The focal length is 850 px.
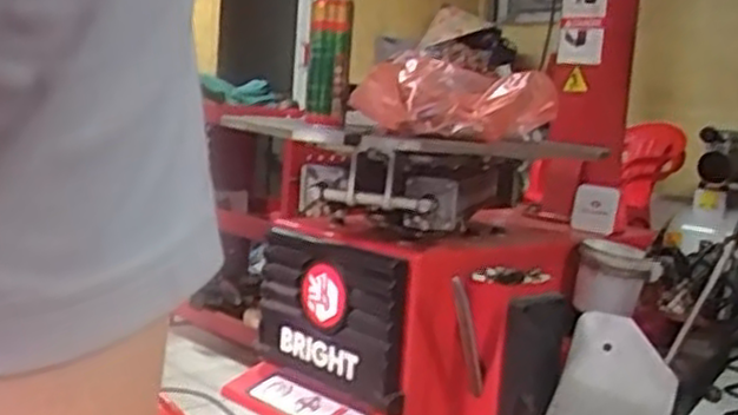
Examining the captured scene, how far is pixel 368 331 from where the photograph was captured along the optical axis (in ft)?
4.038

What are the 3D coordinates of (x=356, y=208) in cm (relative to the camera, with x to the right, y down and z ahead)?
(-1.7, 0.1, 118.7)

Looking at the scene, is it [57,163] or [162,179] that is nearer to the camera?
[57,163]

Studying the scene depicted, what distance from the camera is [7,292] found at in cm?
21.5

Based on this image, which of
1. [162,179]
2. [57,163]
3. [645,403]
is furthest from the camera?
[645,403]

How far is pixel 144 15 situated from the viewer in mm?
221

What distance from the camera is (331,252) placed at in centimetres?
129.2

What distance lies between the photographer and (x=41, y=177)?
0.698ft

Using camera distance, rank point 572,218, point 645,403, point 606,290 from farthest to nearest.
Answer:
point 572,218 → point 606,290 → point 645,403

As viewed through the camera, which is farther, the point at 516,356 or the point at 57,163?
the point at 516,356

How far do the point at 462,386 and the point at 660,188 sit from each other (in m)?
1.455

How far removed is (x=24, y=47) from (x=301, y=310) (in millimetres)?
1144

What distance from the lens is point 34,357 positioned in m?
0.222

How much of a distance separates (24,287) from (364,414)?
1.063 metres

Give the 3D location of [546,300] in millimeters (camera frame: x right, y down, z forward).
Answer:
(268, 140, 1275)

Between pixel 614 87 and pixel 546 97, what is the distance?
40.6 centimetres

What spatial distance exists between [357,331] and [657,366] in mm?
425

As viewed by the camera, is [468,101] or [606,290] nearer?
[468,101]

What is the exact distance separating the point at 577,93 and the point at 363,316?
0.629 m

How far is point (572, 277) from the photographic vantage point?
1.377m

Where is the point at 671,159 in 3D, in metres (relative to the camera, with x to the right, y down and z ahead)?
(0.872, -0.138, 2.431)

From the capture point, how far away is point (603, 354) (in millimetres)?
1206

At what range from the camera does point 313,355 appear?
1.319m
